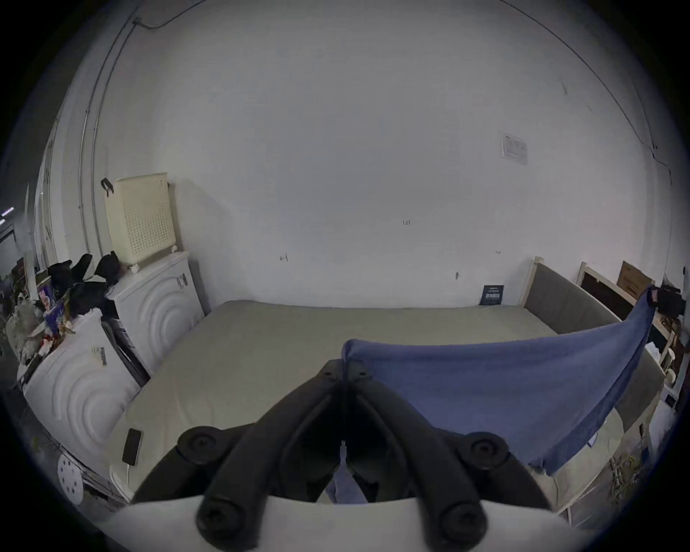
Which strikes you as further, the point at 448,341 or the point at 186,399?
the point at 448,341

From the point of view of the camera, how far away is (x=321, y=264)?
42.46 inches

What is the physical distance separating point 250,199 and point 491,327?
1.447 metres

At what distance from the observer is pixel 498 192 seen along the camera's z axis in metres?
0.852

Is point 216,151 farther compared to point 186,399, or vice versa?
point 216,151

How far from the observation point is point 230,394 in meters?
0.558

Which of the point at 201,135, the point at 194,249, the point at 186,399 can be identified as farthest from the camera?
the point at 194,249

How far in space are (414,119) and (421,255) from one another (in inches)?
27.84

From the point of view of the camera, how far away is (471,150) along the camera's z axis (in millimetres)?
786

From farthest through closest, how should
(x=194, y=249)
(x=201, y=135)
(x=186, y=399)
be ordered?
(x=194, y=249)
(x=201, y=135)
(x=186, y=399)

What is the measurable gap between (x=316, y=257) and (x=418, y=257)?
21.14 inches

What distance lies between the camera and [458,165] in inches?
32.63

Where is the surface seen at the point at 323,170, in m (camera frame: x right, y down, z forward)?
(-0.103, -0.511, 0.893)

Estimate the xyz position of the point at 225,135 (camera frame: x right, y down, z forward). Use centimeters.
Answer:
(-64.9, -76.9, 81.0)

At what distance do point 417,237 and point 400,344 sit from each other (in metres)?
0.537

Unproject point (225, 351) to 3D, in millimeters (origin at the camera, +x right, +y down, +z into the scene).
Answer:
(-519, 322, 750)

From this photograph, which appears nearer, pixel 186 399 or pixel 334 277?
pixel 186 399

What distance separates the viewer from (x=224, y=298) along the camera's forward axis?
120.6 cm

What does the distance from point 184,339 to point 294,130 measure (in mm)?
1159

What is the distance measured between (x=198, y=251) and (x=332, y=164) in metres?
0.972

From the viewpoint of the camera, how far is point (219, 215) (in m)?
0.995

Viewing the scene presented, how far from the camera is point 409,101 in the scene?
720 mm

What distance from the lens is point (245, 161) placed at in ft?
2.872
